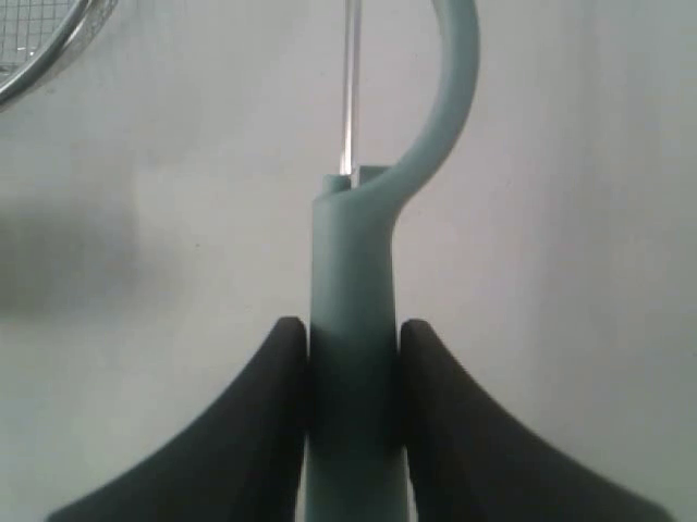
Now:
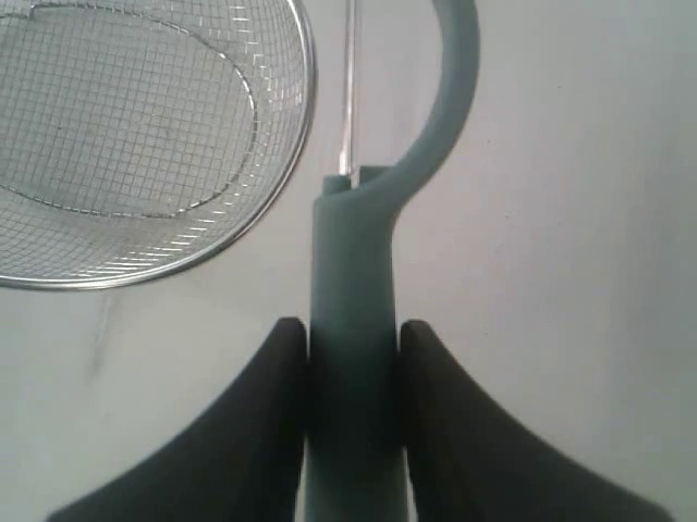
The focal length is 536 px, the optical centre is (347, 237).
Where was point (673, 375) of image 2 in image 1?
[684, 138]
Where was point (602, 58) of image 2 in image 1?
out of view
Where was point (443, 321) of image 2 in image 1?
[392, 130]
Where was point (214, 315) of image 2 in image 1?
[111, 179]
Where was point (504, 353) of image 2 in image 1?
[472, 155]
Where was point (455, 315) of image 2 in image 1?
[405, 120]
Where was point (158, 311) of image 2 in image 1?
[44, 186]
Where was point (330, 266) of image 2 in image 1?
moved
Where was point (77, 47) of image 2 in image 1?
out of view
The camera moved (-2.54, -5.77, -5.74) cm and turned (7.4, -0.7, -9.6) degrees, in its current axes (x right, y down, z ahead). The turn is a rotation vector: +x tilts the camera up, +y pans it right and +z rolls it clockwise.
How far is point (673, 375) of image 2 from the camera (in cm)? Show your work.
In image 1: (684, 138)
Lens distortion: small
With the camera's turn undone = (684, 138) rotated by (-7.4, 0.7, 9.6) degrees = (696, 265)
Parallax in y = 265 - 375 = -110 px
Pixels from centre = 265 - 237 = 28 px
Depth = (focal length · move down - pixels from centre · move ahead) / parallax = (536 · (-5.77) - 28 · (-5.74)) / (-110) = (-3092.72 - (-160.72)) / (-110) = -2932 / (-110) = 26.7 cm
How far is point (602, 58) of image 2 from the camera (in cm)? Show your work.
In image 1: out of view, so can't triangulate
Depth ≈ 29.9 cm
